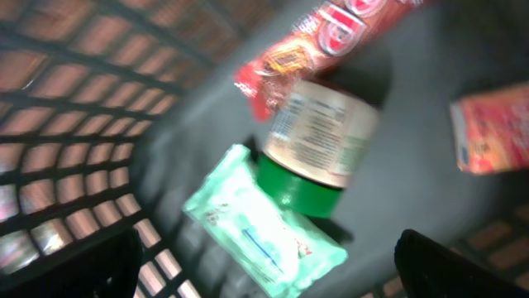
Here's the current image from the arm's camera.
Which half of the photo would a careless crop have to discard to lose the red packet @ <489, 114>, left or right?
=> right
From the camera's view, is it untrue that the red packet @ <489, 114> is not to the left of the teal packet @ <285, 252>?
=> no
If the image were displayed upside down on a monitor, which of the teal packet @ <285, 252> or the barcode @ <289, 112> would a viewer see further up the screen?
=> the teal packet
